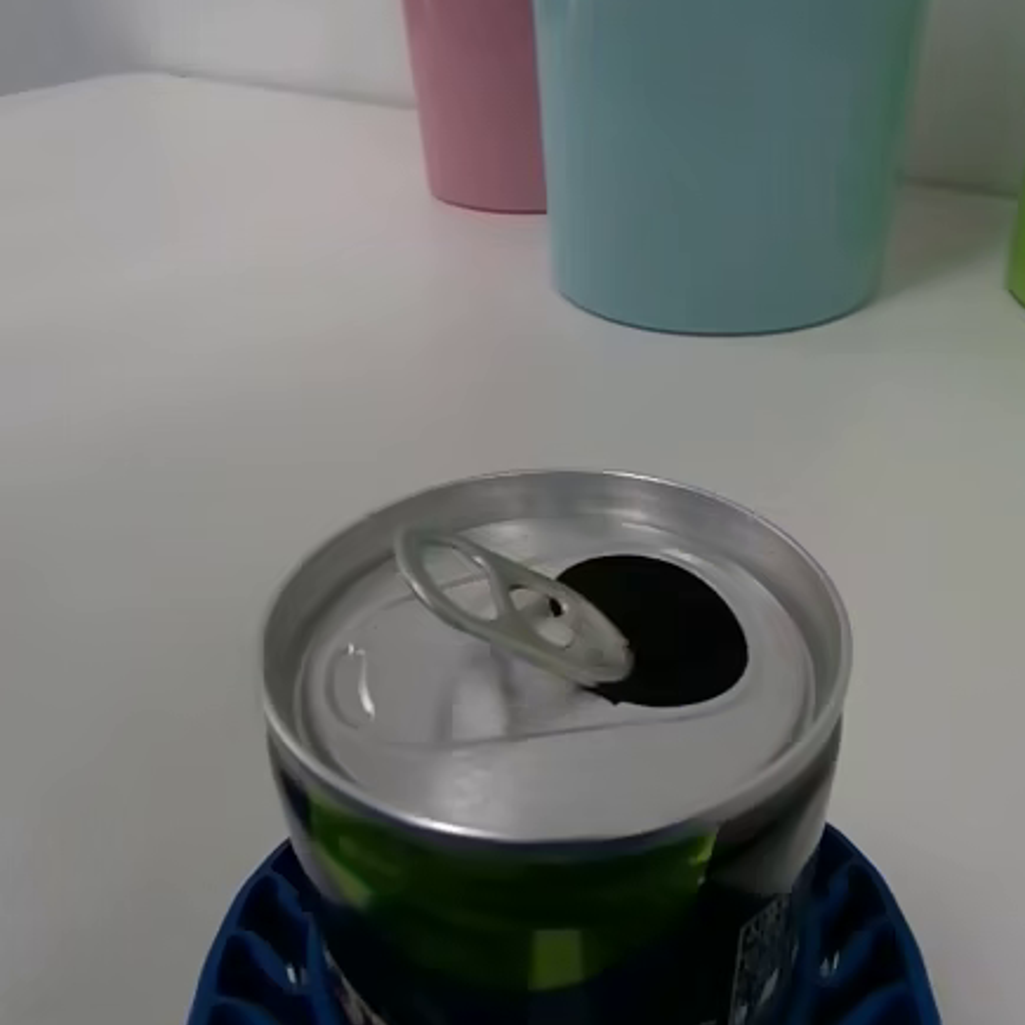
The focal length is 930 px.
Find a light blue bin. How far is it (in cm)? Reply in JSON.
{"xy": [731, 22], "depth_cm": 30.5}
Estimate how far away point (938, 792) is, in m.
0.188
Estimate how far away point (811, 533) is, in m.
0.263
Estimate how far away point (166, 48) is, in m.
0.917
